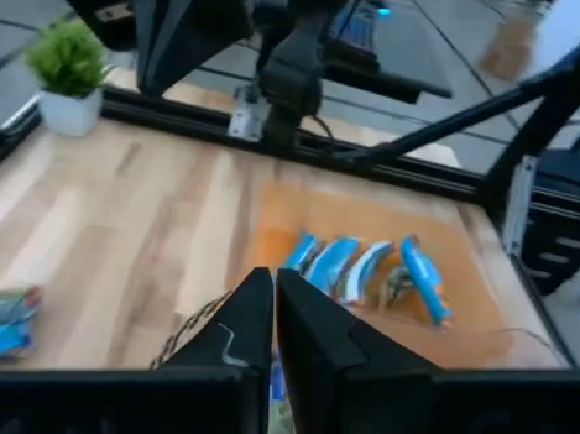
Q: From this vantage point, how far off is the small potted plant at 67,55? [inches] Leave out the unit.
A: 20
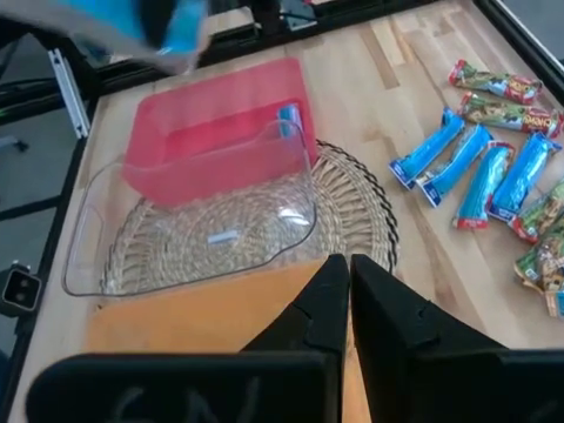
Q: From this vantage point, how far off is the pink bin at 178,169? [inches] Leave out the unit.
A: 18
